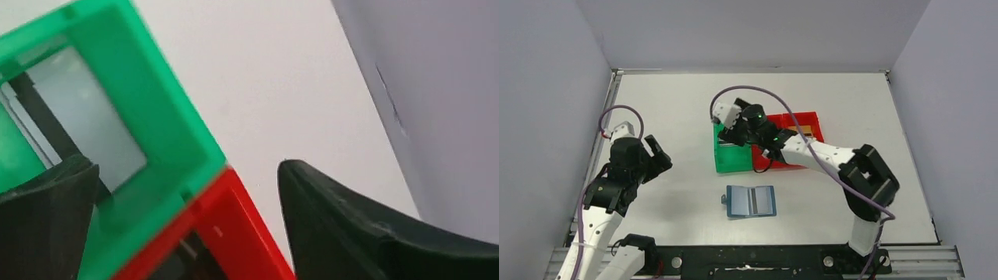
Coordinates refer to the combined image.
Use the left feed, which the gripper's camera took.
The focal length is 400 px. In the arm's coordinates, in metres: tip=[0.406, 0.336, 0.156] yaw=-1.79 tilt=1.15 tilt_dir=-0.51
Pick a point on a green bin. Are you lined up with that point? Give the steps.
Green bin: at (166, 111)
Spot straight below the gripper: (79, 177)
Offset right in the picture ≈ 0.030 m
Offset up in the picture ≈ 0.037 m
Picture right, in the arm's axes = (cos(yaw), sin(yaw)) = (cos(-1.79), sin(-1.79)) = (-0.217, -0.976)
Picture up, in the arm's axes = (-sin(yaw), cos(yaw)) = (0.976, -0.217)
Move = offset right * picture right + offset up * picture up = 0.030 * (-0.217, -0.976) + 0.037 * (0.976, -0.217) = (0.030, -0.037) m
Goal = tip + move = (0.406, 0.336) + (0.030, -0.037) = (0.436, 0.299) m
Distance to move = sqrt(0.030^2 + (-0.037)^2) = 0.048 m
Lined up (within 0.02 m)? 0.048 >= 0.02, so no
